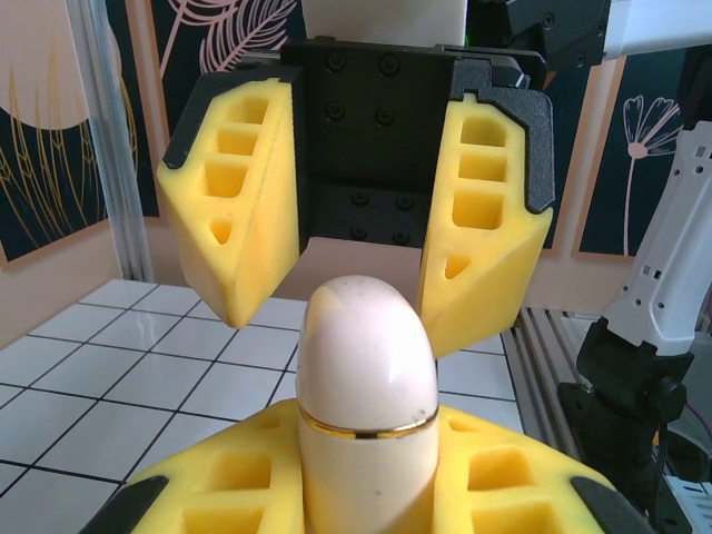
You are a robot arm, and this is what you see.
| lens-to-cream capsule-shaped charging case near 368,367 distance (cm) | 6.1 |
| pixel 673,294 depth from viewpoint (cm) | 36.9 |
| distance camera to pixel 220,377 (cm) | 57.0 |
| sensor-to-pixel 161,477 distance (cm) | 6.3 |
